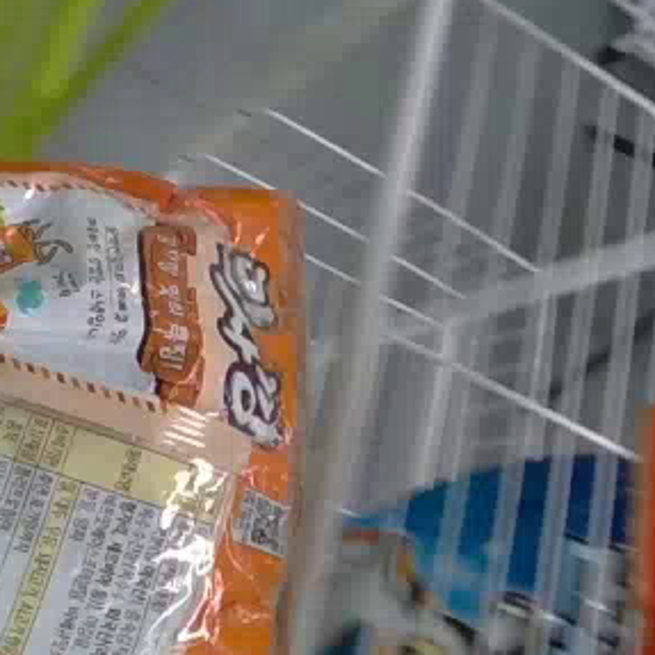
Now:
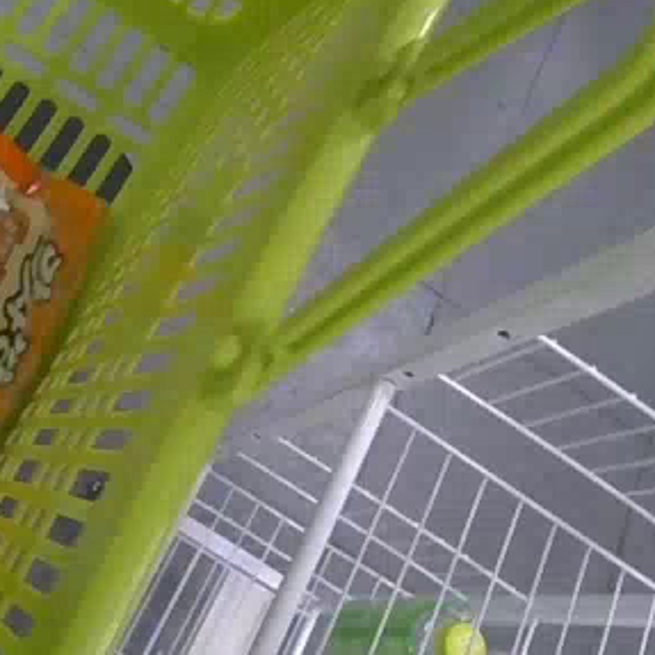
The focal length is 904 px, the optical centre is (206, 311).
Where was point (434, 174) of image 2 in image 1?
[222, 17]
